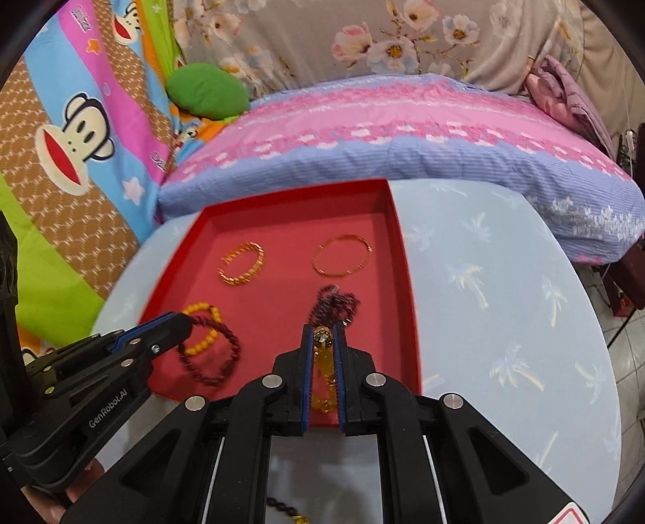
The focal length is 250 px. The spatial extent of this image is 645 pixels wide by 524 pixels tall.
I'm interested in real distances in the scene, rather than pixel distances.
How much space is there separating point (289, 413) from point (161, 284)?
0.227 m

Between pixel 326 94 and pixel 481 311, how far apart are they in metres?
0.884

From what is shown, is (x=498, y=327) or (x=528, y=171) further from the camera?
(x=528, y=171)

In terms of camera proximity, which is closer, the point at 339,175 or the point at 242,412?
the point at 242,412

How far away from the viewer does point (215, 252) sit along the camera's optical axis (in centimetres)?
30.9

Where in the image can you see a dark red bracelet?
(210,355)

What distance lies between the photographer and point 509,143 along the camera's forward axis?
32.7 cm

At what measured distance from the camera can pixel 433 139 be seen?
0.356 meters

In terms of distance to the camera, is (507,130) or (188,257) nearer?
(188,257)

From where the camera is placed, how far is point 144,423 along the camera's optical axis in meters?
0.165

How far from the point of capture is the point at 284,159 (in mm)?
388

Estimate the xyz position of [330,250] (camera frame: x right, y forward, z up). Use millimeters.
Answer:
(7, 266, 21)

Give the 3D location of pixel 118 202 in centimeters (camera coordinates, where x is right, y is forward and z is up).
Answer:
(-38.7, 33.9, 12.9)

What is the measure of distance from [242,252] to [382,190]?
18.2cm

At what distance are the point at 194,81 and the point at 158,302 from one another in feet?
2.769

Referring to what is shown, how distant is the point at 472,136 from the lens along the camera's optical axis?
356mm

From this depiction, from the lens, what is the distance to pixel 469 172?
33.0 centimetres

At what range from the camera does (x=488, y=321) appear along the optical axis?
0.174 m
